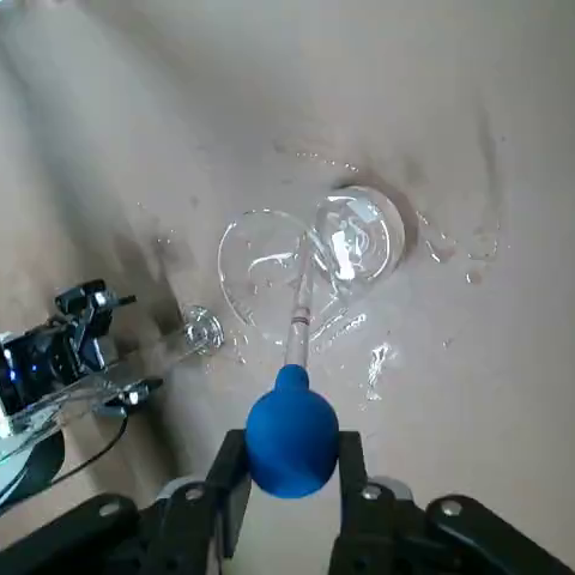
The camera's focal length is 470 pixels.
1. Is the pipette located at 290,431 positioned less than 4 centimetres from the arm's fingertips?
Yes
